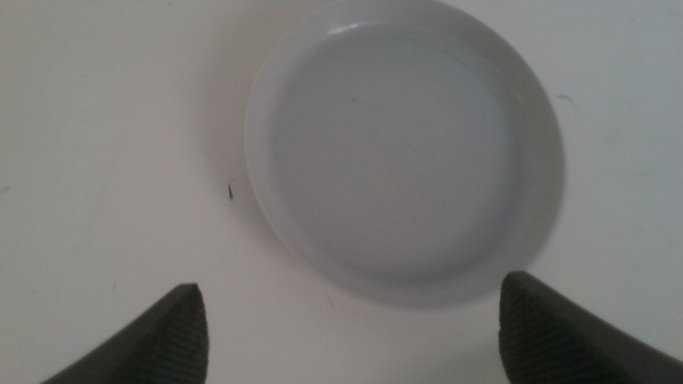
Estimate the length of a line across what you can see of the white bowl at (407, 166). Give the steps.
Physical span ≈ 19.4 cm
Edge pixels: (247, 153), (561, 153)
Apparent span = 561 - 247 = 314 px
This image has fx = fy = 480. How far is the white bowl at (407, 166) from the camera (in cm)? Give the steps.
Depth = focal length * physical span / apparent span = 480 * 19.4 / 314 = 29.7 cm
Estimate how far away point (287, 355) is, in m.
0.24
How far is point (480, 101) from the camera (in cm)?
30.6
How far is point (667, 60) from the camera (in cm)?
34.8
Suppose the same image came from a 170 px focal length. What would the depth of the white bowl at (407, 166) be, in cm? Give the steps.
Depth = focal length * physical span / apparent span = 170 * 19.4 / 314 = 10.5 cm
